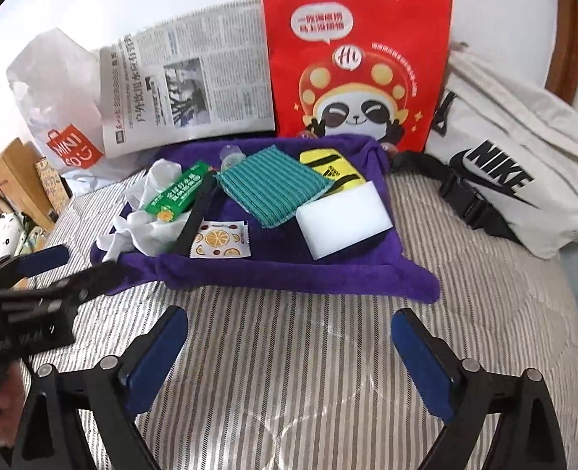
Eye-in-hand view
[request] Is the point at x=195, y=214 or is the point at x=239, y=146 the farther one from the camera?
[reply] point at x=239, y=146
[request] Tell me the distance from the camera to the point at x=283, y=341. (in cm) Digits only.
[reply] 22.3
[request] Tell me the distance from the viewpoint to the point at x=295, y=288. (in cm) Digits only.
[reply] 24.5
[request] How far away does the point at x=408, y=376 sit from the point where this was shot? (in cm) Digits only.
[reply] 18.9
